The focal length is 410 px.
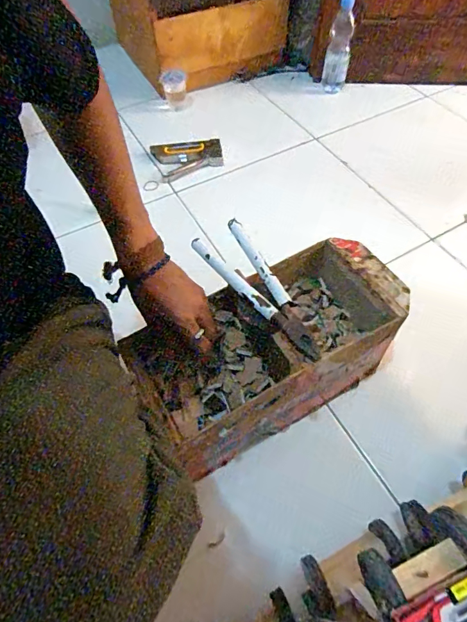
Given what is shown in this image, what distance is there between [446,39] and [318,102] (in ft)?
1.16

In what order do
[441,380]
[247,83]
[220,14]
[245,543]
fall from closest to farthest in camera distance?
[245,543] < [441,380] < [220,14] < [247,83]

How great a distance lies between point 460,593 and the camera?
25.3cm

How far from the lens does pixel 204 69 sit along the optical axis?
3.475 ft

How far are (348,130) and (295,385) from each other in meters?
0.78

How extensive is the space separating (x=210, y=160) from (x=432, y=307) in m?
0.58

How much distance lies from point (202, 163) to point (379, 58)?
613mm

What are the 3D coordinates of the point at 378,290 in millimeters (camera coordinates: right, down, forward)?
(201, -31, 565)

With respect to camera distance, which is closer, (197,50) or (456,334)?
(456,334)

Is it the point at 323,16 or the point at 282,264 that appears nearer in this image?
the point at 282,264

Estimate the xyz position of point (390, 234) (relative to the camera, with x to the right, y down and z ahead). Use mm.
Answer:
(338, -169, 862)

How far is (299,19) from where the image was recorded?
3.356ft

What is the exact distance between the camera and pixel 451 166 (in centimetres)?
96.3

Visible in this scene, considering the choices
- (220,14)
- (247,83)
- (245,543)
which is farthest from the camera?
(247,83)

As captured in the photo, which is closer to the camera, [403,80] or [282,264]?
[282,264]

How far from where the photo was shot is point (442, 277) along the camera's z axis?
80.5 cm

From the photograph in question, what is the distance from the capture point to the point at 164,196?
0.91m

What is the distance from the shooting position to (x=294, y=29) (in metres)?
1.05

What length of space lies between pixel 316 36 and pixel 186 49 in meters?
0.37

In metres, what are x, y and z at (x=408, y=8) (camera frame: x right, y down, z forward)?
(0.431, -0.748, 0.921)

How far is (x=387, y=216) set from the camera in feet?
2.89

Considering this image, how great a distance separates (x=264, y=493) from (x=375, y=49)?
1.11m

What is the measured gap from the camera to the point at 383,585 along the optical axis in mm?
289
